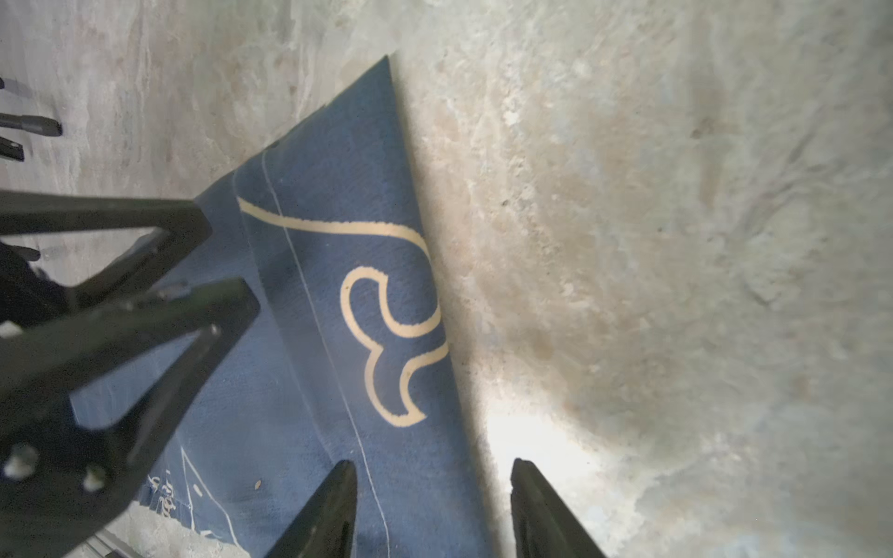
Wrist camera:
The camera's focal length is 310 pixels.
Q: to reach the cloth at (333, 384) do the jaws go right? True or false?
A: false
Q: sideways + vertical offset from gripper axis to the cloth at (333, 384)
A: left 5.3 cm, down 2.3 cm
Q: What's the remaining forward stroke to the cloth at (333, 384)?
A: 6.0 cm
